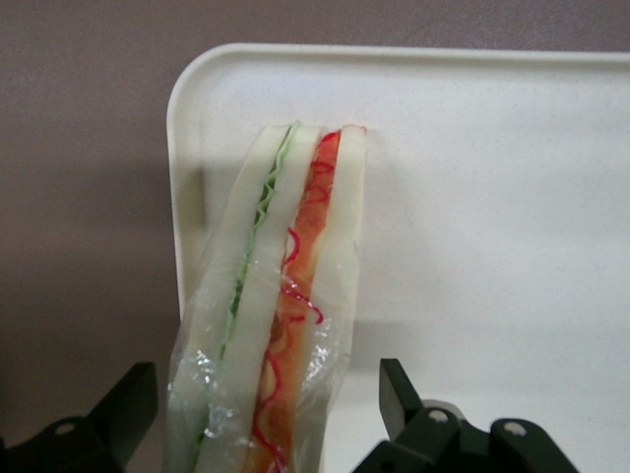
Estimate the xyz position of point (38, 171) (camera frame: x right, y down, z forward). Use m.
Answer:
(-0.147, -0.037, 0.200)

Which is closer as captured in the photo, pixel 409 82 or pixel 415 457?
pixel 415 457

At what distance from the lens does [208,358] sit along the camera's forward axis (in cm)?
12.0

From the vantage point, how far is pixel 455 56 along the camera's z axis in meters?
0.161

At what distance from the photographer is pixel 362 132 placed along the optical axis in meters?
0.175

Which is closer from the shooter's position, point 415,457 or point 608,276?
point 415,457

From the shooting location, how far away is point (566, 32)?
0.159m

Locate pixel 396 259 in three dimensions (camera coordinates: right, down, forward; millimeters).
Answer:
(39, 9, 191)

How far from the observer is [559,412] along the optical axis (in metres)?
0.205

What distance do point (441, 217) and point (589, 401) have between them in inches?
5.09

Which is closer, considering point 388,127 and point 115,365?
point 388,127

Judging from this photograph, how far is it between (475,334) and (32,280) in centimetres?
24.9

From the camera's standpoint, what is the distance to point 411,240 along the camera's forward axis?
0.188 m

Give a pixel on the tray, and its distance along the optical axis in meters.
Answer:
(492, 197), 0.179 meters

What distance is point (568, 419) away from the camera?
0.673 ft

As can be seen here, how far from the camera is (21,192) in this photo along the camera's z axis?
0.671 feet

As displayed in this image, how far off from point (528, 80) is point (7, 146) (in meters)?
0.256

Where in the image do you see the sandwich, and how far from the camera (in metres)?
(285, 296), 0.131 metres

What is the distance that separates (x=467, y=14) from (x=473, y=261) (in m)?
0.110
